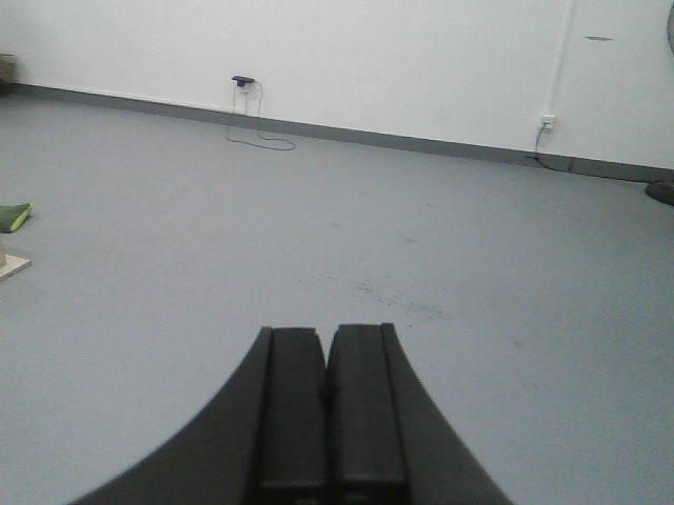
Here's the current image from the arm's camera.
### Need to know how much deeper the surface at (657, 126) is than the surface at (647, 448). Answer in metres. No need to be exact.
approximately 1.8 meters

